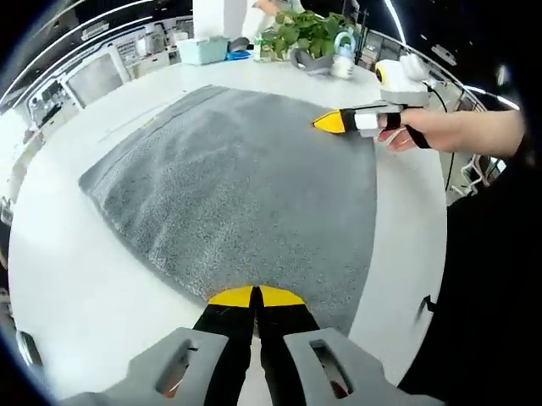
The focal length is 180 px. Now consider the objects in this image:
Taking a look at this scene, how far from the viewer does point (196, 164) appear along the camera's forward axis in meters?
0.178

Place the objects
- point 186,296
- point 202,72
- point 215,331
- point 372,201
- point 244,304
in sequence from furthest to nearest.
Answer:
1. point 202,72
2. point 372,201
3. point 186,296
4. point 244,304
5. point 215,331

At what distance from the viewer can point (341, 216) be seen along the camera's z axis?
0.483 feet

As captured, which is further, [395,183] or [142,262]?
[395,183]

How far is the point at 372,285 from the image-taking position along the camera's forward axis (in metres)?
0.119

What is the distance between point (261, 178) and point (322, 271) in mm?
100

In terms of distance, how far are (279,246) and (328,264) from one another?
0.130ft

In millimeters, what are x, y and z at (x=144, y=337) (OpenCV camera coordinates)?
(-90, 101, 85)

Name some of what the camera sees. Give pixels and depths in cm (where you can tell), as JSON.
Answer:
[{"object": "white table", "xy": [76, 279]}, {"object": "grey towel", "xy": [246, 186], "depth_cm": 16.1}]

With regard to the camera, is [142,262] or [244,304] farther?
[142,262]

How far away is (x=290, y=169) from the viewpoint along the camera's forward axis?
0.178 meters

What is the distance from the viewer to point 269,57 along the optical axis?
54.0cm

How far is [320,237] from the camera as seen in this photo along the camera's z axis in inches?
5.33

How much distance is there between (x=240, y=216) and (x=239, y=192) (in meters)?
0.024

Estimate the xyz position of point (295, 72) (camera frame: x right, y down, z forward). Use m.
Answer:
(0.112, -0.448, 0.474)

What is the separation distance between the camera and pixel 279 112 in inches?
10.23

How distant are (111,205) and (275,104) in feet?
0.950

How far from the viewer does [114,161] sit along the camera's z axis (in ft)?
0.613
